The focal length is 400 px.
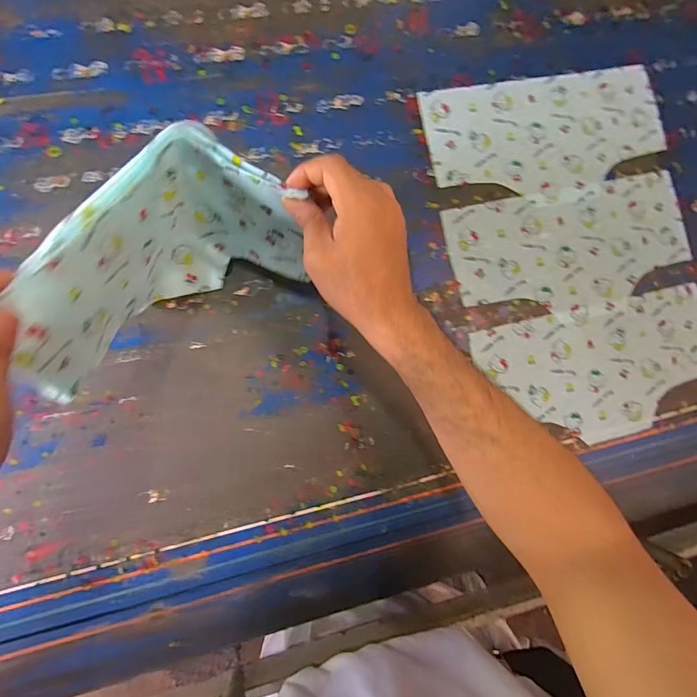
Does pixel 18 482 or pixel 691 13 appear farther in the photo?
pixel 691 13

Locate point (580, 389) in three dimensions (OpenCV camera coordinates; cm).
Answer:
(28.5, 5.1, 49.0)

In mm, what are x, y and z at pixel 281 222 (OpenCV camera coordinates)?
(-58, -111, 350)

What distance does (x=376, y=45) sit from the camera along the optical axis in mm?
487

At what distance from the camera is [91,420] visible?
0.42 m

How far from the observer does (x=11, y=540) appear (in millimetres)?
403

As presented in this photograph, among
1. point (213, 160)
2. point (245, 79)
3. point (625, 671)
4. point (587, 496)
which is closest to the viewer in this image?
point (625, 671)

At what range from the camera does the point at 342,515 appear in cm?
44.7

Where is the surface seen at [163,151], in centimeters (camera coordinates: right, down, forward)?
(-14.5, -15.4, 31.2)

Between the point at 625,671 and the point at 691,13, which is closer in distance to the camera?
the point at 625,671

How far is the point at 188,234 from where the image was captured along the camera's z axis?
0.40 m

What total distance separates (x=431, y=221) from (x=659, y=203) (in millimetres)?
308

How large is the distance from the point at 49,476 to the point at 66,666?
19.2cm

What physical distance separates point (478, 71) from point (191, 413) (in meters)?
0.54

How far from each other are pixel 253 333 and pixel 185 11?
1.240 ft

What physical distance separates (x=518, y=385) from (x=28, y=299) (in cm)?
47.3

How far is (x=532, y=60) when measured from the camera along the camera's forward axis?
51.4 cm

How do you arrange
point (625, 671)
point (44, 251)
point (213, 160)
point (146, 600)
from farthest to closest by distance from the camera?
point (146, 600)
point (213, 160)
point (44, 251)
point (625, 671)

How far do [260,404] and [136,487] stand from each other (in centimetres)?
15.5

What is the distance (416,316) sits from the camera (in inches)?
12.06

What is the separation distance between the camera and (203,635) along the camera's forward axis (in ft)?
1.38

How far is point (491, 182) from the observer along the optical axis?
0.49 m

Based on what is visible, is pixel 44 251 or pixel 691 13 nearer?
pixel 44 251
